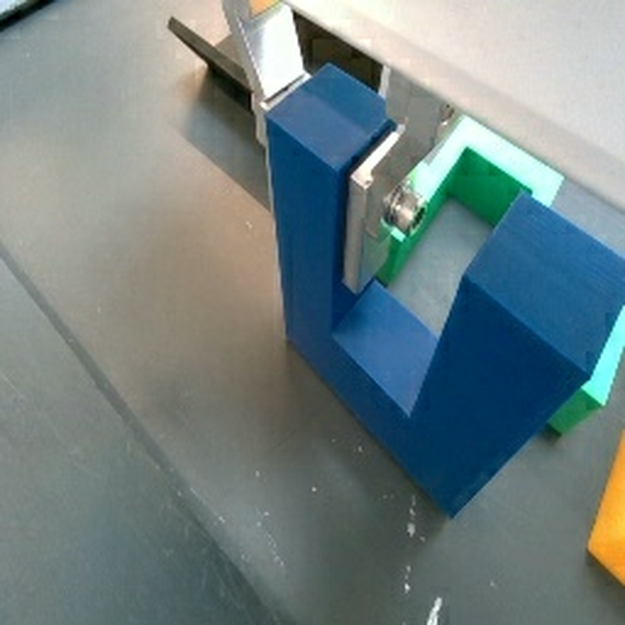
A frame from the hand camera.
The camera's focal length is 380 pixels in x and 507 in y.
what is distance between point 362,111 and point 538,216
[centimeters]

5.5 cm.

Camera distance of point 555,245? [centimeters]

9.3 cm.

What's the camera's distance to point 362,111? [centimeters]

11.9 cm.

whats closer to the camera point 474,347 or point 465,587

Point 474,347.

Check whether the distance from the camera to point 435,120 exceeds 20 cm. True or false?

False.

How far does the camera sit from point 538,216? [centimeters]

9.7 cm.

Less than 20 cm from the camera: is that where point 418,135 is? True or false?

True.

